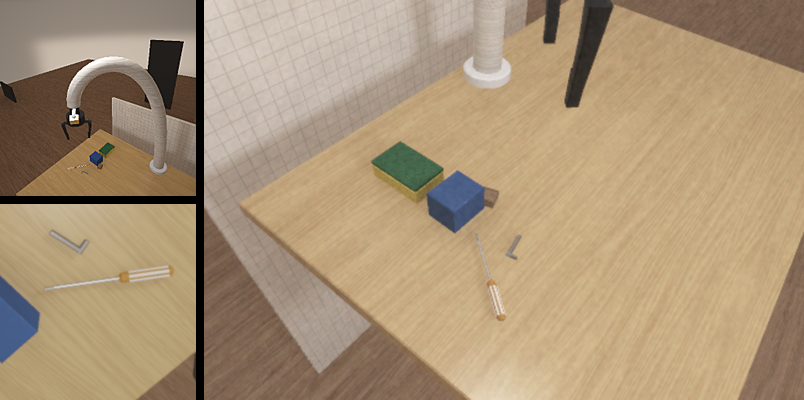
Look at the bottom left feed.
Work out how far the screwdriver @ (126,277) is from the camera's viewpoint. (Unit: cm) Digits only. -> 45.0
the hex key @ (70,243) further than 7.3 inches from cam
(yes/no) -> yes
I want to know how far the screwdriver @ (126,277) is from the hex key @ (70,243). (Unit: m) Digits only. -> 0.065
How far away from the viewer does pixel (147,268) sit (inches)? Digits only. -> 17.8
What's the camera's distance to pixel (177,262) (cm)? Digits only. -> 45.9
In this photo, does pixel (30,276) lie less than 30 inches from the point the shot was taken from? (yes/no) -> yes
